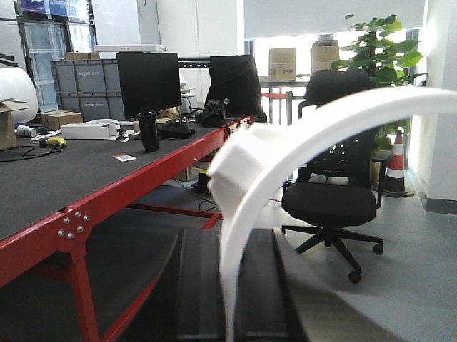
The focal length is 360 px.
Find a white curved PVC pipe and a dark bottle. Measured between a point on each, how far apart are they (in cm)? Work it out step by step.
White curved PVC pipe: at (260, 154), depth ≈ 8.9 cm
Dark bottle: at (146, 115), depth ≈ 161.2 cm
Difference across the image ≈ 42.1 cm
Depth difference = 161.2 - 8.9 = 152.3 cm
Straight-line distance = √(difference across the image² + depth difference²) = √(42.1² + 152.3²) = 158.0 cm
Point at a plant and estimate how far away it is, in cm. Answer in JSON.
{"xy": [384, 58], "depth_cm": 291.2}
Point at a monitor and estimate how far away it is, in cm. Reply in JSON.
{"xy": [148, 75], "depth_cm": 187.2}
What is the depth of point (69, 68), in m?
2.418
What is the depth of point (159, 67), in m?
1.967
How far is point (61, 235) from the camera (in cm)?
103.6
